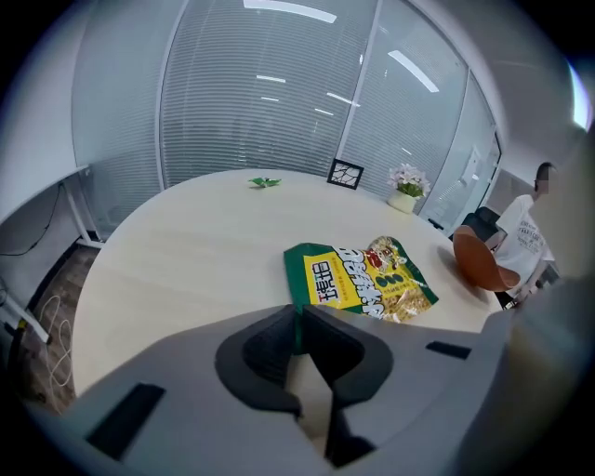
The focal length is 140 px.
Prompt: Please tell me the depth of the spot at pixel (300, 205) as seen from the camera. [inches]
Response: 11.8 in

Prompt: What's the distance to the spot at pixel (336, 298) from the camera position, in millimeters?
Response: 118 mm

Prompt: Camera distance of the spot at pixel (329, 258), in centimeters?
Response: 13.6 cm

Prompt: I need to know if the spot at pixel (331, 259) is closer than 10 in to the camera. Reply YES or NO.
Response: YES

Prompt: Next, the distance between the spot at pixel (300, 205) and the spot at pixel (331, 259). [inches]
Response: 7.5 in

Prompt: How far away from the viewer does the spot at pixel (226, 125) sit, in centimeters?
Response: 58.4 cm

